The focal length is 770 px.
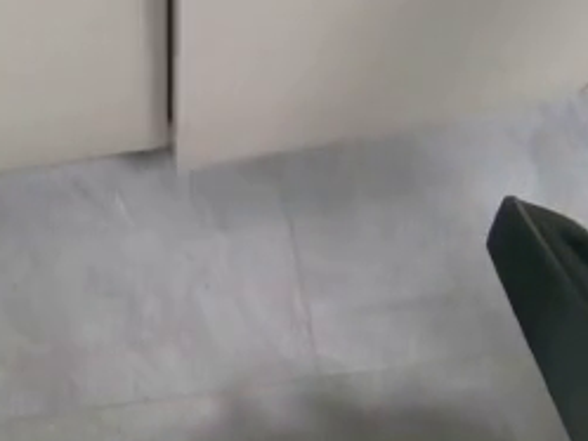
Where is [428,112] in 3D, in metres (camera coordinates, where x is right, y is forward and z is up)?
(0.123, 0.772, 0.103)

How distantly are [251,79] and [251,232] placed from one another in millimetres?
233

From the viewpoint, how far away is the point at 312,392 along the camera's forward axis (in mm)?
777

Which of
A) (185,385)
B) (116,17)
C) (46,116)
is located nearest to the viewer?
(116,17)

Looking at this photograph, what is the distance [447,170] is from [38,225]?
44.5 centimetres

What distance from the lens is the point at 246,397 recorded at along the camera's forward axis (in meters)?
0.764

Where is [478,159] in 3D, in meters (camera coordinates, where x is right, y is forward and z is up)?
(0.196, 0.897, 0.067)

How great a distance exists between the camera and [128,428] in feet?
2.408

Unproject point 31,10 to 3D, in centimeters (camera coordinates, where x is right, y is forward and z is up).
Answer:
(-16.4, 46.6, 13.2)

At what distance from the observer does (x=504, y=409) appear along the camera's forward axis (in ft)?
2.668

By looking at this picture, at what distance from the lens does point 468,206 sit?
0.872m

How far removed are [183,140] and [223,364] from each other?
23.6cm

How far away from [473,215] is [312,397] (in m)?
0.265

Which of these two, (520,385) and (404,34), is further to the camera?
(520,385)

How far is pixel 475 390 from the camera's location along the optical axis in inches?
31.92

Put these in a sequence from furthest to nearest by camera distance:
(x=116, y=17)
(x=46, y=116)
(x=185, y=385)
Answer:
(x=185, y=385) → (x=46, y=116) → (x=116, y=17)

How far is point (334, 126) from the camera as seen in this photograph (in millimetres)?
742

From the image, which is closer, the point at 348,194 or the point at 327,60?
the point at 327,60

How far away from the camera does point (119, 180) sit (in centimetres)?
81.0

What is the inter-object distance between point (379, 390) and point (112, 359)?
0.888 feet

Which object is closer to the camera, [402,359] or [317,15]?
[317,15]

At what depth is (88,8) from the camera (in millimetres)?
483

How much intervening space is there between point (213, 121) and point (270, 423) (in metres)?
0.307
